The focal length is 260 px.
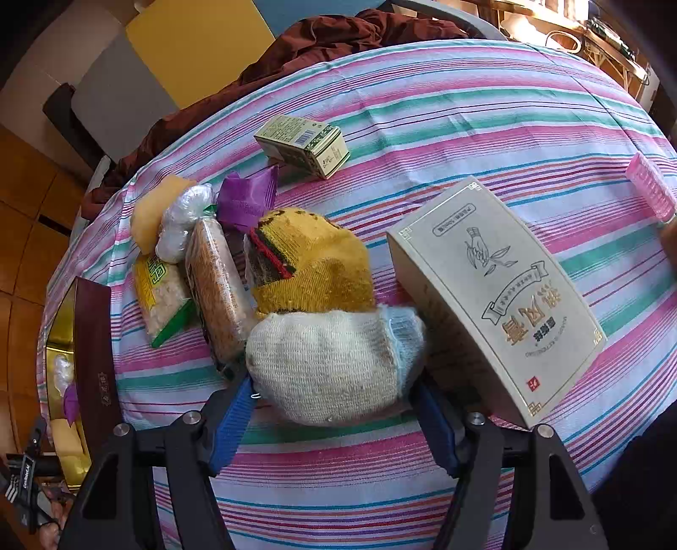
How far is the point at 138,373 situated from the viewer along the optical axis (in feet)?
0.598

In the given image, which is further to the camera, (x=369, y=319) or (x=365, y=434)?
(x=365, y=434)

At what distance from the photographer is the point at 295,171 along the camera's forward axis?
0.618 feet

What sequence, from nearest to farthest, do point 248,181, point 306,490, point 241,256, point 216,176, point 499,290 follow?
1. point 499,290
2. point 306,490
3. point 248,181
4. point 241,256
5. point 216,176

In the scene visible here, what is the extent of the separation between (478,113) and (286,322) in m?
0.226

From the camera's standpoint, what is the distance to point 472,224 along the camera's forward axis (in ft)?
0.288

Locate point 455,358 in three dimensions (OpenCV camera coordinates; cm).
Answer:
(6.1, 3.1, 11.6)

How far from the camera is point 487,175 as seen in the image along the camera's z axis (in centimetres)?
14.1

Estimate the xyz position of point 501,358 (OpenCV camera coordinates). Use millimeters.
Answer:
(56, 21, 72)

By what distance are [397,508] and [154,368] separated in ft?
0.685

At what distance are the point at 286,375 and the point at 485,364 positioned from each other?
2.92 inches

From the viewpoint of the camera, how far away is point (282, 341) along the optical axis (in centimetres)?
10.0

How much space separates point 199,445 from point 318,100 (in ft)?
0.938

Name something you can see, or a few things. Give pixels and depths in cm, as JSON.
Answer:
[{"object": "white sock ball", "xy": [330, 356], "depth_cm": 9.3}, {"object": "small green-white box", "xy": [305, 144], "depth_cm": 15.4}, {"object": "large cream box", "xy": [495, 296], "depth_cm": 7.8}, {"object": "purple packet", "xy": [248, 199], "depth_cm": 15.3}, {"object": "yellow sock ball", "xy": [313, 262], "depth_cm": 11.8}]

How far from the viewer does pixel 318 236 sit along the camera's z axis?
12.0 cm

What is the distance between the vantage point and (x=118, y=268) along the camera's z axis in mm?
249

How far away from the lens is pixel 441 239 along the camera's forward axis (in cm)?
9.1

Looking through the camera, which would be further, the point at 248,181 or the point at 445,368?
the point at 248,181
